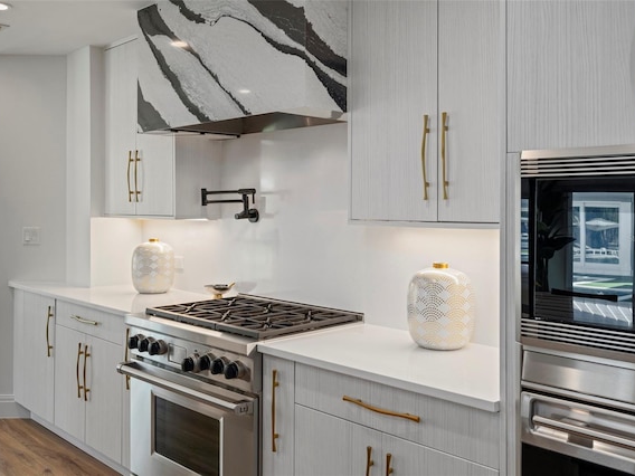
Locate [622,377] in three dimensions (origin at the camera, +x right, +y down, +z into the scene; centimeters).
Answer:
(70, 32, 147)

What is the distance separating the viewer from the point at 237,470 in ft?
7.88

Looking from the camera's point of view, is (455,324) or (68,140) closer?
(455,324)

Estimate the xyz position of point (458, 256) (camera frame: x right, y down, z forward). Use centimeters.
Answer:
(55, 7, 247)

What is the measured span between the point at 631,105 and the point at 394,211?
1012mm

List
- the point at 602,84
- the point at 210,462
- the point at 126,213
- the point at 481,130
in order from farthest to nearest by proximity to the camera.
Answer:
the point at 126,213, the point at 210,462, the point at 481,130, the point at 602,84

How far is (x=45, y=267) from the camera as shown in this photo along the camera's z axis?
14.1 feet

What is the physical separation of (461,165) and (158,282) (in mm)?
2171

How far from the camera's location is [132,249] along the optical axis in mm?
4251

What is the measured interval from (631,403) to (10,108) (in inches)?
162

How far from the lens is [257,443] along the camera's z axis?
7.81ft

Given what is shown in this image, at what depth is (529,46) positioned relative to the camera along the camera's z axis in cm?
162

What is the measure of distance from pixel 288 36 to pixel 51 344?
8.10ft

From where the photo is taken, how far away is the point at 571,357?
1.55 meters

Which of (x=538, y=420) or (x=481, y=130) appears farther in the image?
(x=481, y=130)

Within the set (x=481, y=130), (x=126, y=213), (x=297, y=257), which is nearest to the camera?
(x=481, y=130)

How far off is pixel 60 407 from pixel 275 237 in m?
1.73

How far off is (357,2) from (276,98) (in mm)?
484

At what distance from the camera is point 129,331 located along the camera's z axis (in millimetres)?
3100

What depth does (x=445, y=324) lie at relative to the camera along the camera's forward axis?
2.28m

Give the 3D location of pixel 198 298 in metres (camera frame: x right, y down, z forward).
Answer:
(-0.67, 0.34, 3.58)

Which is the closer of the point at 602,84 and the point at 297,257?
the point at 602,84

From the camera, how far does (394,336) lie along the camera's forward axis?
2547 millimetres
